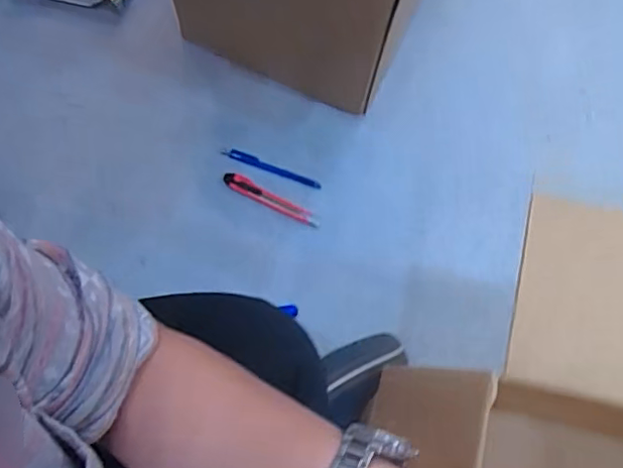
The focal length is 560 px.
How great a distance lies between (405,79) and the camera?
0.800 m

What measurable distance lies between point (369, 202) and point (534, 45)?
353 mm

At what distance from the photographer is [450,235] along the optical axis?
723 millimetres

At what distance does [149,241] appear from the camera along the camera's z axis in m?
0.731

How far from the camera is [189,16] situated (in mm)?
703

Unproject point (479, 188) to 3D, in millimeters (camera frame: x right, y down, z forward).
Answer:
(222, -61, 746)

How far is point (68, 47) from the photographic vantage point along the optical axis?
794 mm

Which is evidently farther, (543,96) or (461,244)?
(543,96)

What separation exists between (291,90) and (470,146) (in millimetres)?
254

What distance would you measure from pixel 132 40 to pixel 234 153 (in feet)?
0.748

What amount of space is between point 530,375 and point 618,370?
0.064 m

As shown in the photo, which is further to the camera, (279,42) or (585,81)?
(585,81)

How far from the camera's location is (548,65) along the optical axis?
2.695ft

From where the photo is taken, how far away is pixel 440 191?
747 mm

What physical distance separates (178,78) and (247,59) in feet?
0.347

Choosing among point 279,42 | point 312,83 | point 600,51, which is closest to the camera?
point 279,42

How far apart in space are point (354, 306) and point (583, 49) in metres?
0.526

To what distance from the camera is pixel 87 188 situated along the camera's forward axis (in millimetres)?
748

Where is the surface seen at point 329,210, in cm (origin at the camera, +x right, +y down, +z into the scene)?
(2.3, -3.1, 73.7)

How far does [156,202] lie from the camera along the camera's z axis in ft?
2.442

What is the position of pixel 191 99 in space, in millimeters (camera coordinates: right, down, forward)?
(-165, -185, 775)

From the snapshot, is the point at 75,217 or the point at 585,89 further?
the point at 585,89

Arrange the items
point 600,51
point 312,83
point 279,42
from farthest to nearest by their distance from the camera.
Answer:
point 600,51
point 312,83
point 279,42
